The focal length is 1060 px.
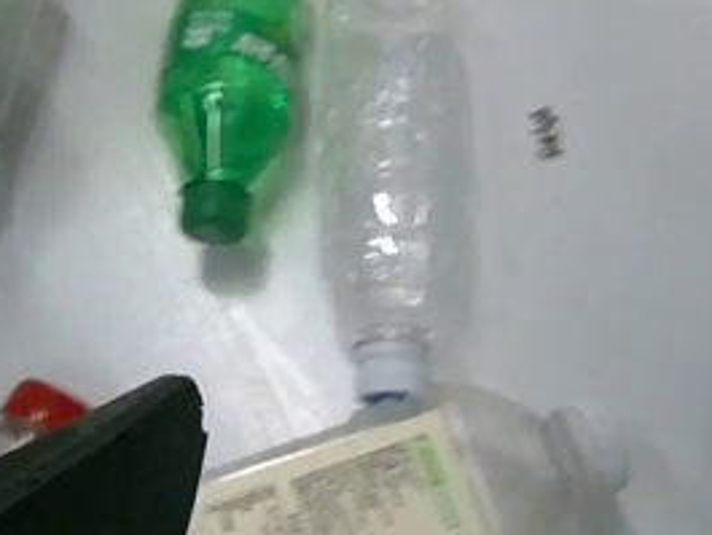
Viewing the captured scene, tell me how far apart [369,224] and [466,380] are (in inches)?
3.23

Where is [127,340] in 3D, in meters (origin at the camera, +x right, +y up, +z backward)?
(-0.099, -0.032, -0.488)

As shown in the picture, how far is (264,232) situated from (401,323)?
9.3cm

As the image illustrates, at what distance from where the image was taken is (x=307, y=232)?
0.506 metres

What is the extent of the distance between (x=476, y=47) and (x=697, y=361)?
0.198 metres

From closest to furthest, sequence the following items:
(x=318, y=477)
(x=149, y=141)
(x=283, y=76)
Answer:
(x=318, y=477)
(x=283, y=76)
(x=149, y=141)

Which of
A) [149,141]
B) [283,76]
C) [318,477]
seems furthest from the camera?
[149,141]

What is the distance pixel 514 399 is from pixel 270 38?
7.71 inches

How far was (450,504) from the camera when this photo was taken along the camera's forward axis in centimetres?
37.3

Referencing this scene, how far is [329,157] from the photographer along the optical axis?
494 mm

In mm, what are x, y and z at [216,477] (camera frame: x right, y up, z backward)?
(-47, -73, -381)

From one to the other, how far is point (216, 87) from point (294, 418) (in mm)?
148

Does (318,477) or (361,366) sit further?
(361,366)

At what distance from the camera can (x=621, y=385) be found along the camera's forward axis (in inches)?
18.51

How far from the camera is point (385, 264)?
46.9 cm

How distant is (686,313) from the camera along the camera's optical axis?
483mm

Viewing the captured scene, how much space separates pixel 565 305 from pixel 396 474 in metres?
0.148

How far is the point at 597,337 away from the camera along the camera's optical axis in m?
0.480

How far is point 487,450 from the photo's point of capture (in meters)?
0.457

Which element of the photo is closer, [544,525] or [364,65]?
[544,525]

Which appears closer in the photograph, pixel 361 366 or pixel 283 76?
pixel 361 366

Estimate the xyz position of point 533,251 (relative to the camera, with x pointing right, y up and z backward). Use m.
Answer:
(0.085, 0.008, -0.499)

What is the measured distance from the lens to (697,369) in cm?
47.2
